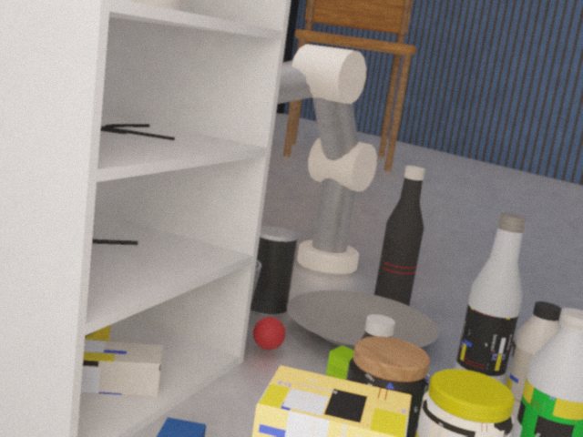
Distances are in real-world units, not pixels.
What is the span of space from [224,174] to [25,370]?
0.331 meters

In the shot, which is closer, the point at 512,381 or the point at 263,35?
the point at 263,35

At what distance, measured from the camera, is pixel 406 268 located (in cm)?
111.8

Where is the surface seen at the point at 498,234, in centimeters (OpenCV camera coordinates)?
(24.3, 1.9, 82.7)

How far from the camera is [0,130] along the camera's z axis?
57.7 cm

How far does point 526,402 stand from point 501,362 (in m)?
0.170

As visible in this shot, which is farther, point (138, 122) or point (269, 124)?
point (138, 122)

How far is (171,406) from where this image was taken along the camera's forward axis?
2.438 ft

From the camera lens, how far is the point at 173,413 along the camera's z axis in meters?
0.735

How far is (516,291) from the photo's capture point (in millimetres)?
823

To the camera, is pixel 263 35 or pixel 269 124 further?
pixel 269 124

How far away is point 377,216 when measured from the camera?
182.5 cm

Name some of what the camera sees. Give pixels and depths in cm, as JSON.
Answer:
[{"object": "can", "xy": [274, 271], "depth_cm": 101.8}, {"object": "jar", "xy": [465, 406], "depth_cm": 56.0}]

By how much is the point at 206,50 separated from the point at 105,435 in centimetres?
43.8

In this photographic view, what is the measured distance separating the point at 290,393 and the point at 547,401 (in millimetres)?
300

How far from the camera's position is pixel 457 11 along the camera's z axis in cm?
341.0

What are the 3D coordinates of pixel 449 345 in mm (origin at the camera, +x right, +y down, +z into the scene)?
(230, 185, 1026)

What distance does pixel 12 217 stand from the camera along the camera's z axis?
586 millimetres
